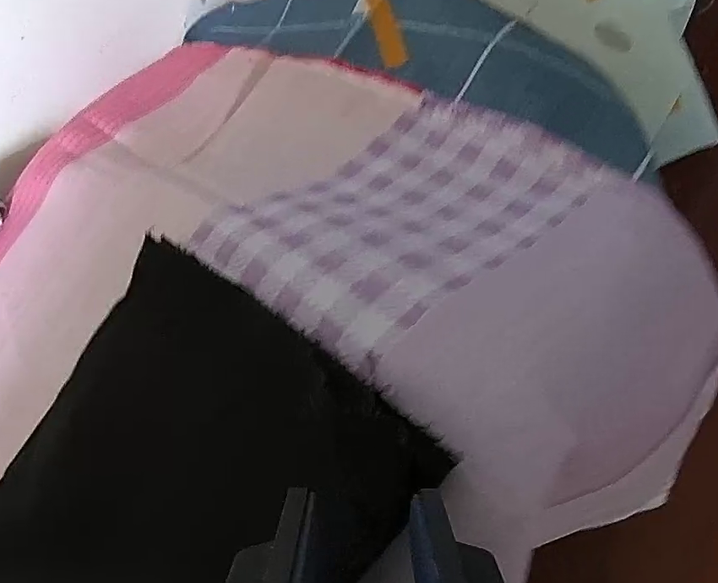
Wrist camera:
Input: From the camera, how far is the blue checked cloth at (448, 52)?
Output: 33.6 cm.
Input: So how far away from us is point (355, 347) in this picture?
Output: 17.8 cm.
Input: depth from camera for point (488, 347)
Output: 16.5 cm.
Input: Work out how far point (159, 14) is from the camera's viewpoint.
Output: 60.2 cm.
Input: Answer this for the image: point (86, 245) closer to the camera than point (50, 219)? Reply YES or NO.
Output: YES.
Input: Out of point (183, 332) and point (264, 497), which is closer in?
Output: Point (264, 497).
